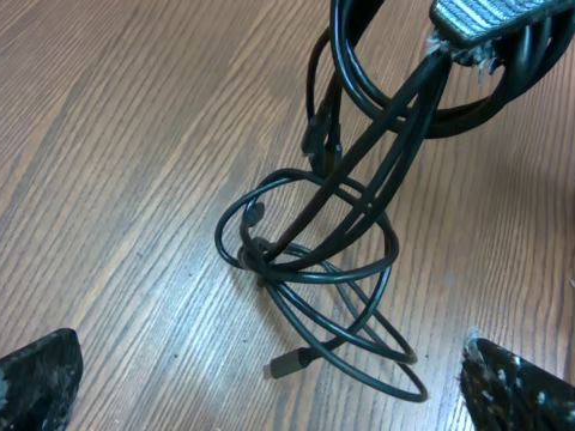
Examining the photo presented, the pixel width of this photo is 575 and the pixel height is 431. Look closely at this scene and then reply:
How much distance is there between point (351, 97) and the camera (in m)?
0.14

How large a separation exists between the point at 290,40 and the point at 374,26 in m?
0.09

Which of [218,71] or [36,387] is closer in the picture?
[36,387]

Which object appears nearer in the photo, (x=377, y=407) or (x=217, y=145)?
(x=377, y=407)

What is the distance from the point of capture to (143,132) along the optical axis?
1.134ft

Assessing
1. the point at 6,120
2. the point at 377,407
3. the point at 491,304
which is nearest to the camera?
the point at 377,407

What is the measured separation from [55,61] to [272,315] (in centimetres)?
31.6

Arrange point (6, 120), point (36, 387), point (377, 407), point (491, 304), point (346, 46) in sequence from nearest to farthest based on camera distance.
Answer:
point (36, 387)
point (346, 46)
point (377, 407)
point (491, 304)
point (6, 120)

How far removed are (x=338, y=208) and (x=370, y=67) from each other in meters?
0.16

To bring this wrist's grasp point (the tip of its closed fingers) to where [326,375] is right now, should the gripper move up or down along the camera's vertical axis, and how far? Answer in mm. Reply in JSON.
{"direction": "down", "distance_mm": 84}

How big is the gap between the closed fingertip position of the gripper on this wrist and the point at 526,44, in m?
0.10

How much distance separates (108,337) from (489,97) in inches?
11.12

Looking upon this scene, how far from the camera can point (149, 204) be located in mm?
322

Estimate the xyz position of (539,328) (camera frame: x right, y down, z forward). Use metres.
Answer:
(0.201, 0.090, 0.313)

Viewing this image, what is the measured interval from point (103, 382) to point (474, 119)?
0.928 feet

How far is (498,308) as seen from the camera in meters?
0.32

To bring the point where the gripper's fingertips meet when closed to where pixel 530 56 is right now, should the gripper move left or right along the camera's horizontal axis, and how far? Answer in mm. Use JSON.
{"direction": "right", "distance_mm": 68}

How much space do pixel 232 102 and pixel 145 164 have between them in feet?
0.33

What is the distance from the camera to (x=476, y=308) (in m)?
0.31

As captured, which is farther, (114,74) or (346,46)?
(114,74)

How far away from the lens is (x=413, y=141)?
0.13m

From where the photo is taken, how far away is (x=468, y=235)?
337 millimetres

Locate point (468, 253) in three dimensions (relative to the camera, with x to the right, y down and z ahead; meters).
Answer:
(0.153, 0.032, 0.331)

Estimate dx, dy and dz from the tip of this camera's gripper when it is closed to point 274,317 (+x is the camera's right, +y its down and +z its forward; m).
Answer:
(-0.006, 0.044, 0.202)

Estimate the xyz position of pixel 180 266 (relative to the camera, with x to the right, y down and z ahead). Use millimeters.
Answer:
(-85, 40, 305)

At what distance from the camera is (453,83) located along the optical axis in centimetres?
39.5

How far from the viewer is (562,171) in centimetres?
36.9
